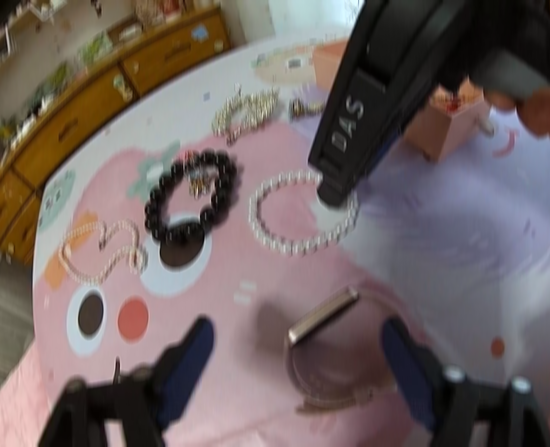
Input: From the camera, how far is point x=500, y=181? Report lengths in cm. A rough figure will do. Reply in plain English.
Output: It's about 16 cm away.
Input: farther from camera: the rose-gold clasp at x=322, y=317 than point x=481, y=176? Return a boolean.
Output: false
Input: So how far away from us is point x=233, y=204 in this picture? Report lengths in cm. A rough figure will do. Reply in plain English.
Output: 20 cm from the camera.
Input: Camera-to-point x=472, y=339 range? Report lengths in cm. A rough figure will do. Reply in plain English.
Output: I'd say 11 cm.
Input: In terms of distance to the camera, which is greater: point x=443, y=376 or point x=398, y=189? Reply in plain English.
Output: It's point x=398, y=189.
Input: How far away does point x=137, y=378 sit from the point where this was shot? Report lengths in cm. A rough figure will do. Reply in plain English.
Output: That's 6 cm.
